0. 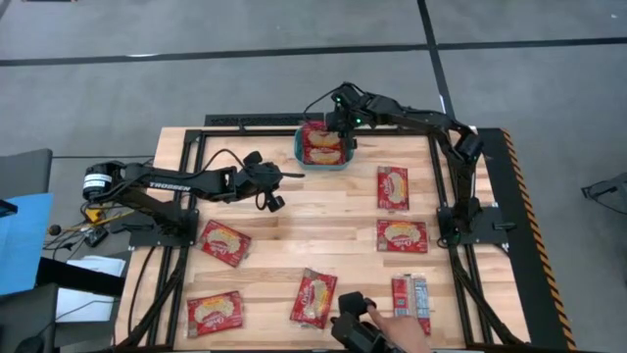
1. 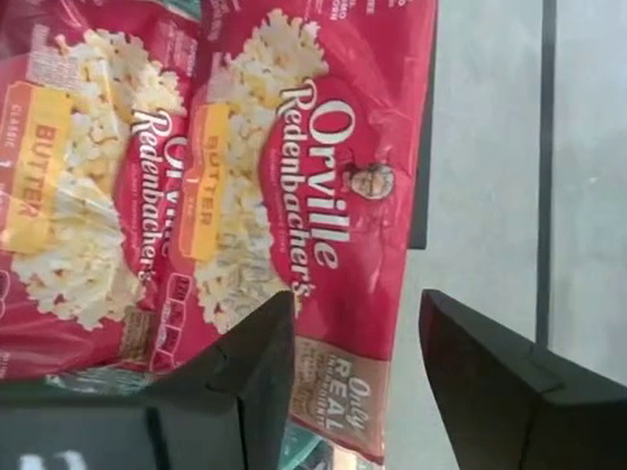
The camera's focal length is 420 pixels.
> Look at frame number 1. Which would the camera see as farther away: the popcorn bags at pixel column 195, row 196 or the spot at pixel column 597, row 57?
the spot at pixel column 597, row 57
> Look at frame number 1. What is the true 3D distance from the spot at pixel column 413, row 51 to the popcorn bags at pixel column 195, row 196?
9.3 centimetres
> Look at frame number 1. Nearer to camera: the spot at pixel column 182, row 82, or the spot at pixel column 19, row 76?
the spot at pixel column 19, row 76
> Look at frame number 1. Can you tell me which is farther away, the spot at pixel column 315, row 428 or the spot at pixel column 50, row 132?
the spot at pixel column 50, row 132
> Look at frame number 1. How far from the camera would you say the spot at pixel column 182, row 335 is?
16.2 centimetres
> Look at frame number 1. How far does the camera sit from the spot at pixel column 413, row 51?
12.2 centimetres
